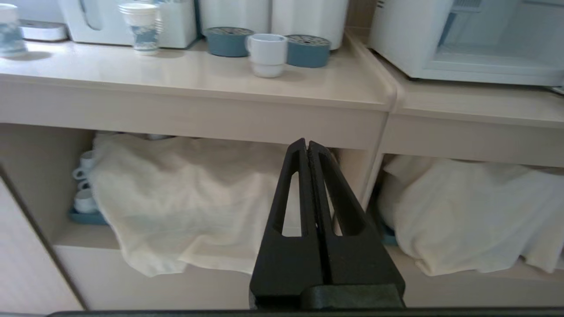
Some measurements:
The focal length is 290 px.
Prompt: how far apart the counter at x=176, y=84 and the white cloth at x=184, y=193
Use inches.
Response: 14.0 in

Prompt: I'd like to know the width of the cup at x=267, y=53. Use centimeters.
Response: 7.5 cm

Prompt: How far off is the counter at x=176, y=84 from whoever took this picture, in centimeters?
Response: 53.1 cm

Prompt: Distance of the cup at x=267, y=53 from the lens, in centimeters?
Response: 56.0 cm

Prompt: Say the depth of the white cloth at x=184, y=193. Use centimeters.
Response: 79.0 cm

